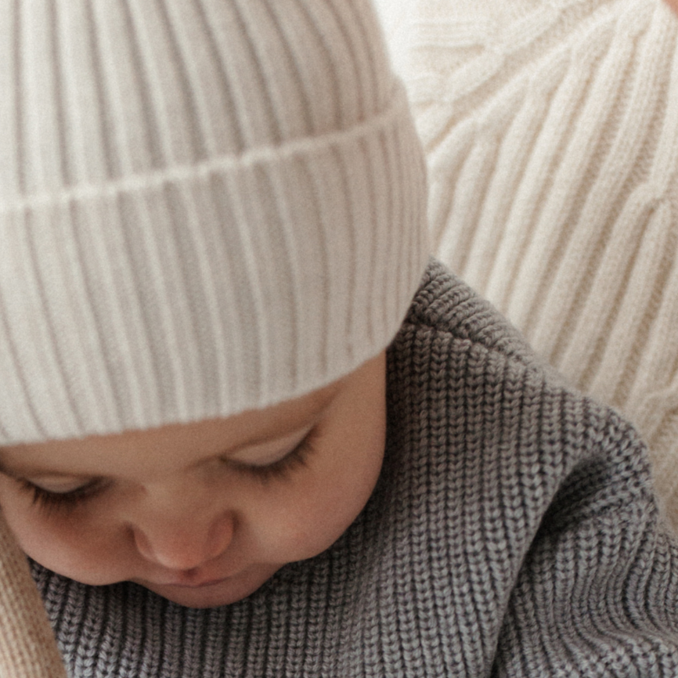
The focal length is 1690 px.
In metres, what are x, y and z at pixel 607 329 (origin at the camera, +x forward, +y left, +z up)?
(0.80, -0.13, 0.00)

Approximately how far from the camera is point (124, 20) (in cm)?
52

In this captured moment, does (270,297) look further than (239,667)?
No

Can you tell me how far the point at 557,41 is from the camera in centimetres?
81

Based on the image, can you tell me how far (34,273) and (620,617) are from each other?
1.00 ft

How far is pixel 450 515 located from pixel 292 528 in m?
0.09

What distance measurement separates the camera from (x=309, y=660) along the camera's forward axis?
713mm

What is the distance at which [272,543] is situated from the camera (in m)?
0.63

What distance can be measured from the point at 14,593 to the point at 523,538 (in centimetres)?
23

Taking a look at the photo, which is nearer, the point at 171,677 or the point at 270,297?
the point at 270,297

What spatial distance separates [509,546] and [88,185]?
26 cm

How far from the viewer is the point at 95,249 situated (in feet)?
1.71

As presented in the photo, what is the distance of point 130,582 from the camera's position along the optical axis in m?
0.71

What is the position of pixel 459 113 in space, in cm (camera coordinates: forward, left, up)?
(82, -6, 11)

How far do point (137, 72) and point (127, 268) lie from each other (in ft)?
0.19

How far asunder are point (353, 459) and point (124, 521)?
0.09 meters

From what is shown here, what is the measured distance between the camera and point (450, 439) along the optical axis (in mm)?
693

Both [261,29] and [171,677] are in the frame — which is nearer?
[261,29]

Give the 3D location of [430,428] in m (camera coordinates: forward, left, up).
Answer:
(0.70, -0.04, -0.04)

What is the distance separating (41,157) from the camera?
0.51 meters

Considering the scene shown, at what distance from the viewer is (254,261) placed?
536 millimetres
